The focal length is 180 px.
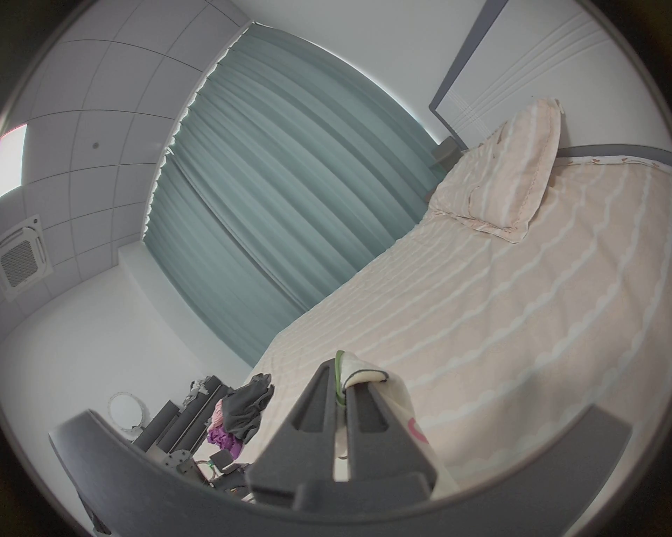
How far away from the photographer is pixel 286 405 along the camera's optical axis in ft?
1.570

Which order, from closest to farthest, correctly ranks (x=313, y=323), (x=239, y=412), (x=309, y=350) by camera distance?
(x=239, y=412), (x=309, y=350), (x=313, y=323)

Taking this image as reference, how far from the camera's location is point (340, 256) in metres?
1.467

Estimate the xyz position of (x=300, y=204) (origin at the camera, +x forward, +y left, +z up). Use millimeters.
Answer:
(1381, 275, 510)

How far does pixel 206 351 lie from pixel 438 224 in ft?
9.511

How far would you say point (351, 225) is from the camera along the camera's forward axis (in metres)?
1.361

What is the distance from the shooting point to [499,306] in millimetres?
232

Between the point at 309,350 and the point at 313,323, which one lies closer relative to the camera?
the point at 309,350

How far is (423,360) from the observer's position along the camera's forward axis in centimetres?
28.4

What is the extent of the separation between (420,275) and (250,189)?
151.0 cm

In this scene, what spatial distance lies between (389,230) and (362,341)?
3.340 feet

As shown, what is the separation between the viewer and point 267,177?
4.418 ft

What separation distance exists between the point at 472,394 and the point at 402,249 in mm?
735

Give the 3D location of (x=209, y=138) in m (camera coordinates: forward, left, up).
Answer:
(1.299, 1.226, 1.264)

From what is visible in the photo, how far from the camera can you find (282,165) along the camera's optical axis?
4.229 feet

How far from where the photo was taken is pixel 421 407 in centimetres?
21.3

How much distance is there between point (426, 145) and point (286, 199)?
115.4cm

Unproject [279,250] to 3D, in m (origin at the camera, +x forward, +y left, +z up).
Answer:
(1.566, 0.496, 0.166)

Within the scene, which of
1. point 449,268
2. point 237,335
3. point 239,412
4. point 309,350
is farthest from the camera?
point 237,335

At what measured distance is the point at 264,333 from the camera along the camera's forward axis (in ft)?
6.667

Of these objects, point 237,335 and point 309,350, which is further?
point 237,335

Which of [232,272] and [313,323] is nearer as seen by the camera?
[313,323]

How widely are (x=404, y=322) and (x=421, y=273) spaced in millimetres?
192
